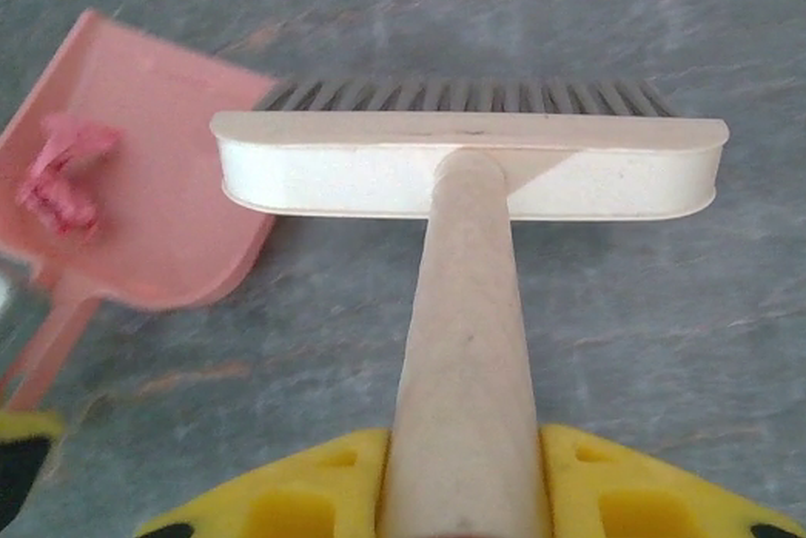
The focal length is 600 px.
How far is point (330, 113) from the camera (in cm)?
17.8
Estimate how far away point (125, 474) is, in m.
0.282
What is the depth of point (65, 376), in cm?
29.1
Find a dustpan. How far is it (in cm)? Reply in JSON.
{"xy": [173, 247], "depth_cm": 29.5}
